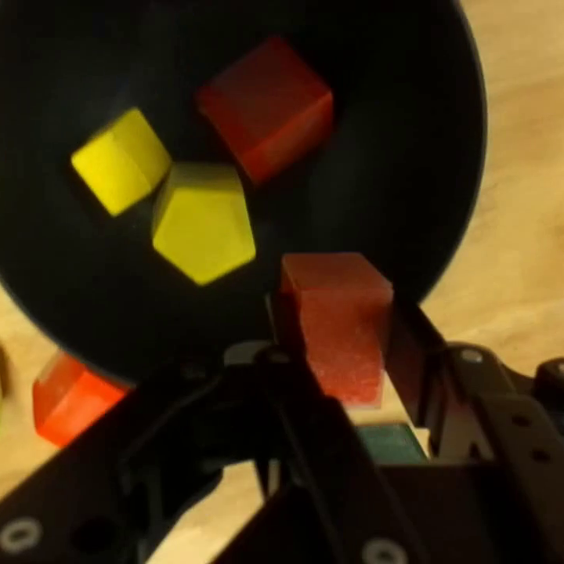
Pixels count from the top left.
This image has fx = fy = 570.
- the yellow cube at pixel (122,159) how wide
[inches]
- 1.4 in
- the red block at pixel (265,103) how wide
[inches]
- 1.6 in
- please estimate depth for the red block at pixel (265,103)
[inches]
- About 8.5 in.
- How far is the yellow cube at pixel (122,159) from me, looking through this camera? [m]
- Depth: 0.225 m.
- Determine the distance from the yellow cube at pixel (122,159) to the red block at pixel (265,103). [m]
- Somewhere around 0.059 m.
